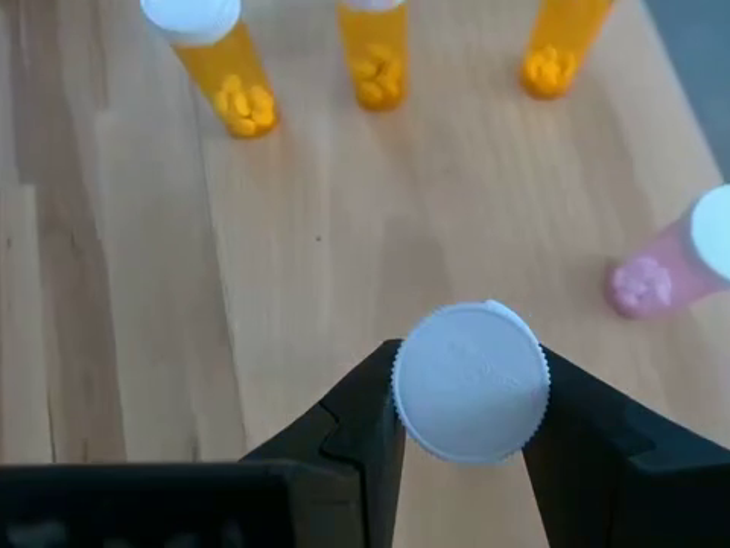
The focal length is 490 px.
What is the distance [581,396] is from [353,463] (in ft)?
0.123

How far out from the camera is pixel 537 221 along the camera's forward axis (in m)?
0.179

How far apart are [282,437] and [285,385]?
108 mm

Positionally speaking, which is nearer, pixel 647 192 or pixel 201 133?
pixel 647 192

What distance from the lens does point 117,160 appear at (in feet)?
1.201

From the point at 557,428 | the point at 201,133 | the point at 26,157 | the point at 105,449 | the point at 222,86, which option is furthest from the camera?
the point at 26,157

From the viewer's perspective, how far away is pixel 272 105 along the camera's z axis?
19.3 centimetres

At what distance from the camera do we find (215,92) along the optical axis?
179 millimetres

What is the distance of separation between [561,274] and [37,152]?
1.220 ft

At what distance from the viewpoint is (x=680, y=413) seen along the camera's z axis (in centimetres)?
15.8

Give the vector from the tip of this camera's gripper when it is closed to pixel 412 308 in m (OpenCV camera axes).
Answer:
(-0.005, -0.007, 0.067)

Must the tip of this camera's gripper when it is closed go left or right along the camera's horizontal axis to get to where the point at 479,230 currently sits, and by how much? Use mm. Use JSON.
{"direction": "right", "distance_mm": 21}

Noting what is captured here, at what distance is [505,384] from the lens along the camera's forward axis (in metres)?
0.079

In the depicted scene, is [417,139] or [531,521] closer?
[531,521]

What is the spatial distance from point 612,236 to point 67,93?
391mm

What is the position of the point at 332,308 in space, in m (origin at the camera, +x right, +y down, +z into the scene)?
(-0.011, 0.012, 0.177)

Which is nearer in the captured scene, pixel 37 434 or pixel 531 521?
pixel 531 521

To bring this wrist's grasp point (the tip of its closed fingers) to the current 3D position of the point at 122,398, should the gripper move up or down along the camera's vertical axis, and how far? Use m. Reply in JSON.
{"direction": "down", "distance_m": 0.059}

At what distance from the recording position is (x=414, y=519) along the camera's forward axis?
157mm

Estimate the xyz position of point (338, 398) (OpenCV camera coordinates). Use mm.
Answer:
(-4, 19, 77)

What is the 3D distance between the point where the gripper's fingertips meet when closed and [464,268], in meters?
0.073

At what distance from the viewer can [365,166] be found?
0.189m

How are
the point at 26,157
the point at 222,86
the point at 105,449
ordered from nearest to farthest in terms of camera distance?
the point at 222,86, the point at 105,449, the point at 26,157

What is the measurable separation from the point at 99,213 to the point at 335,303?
0.253 meters

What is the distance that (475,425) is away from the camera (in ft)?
0.260

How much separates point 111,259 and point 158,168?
71 mm

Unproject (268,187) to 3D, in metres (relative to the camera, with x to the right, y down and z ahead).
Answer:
(-0.036, -0.032, 0.190)
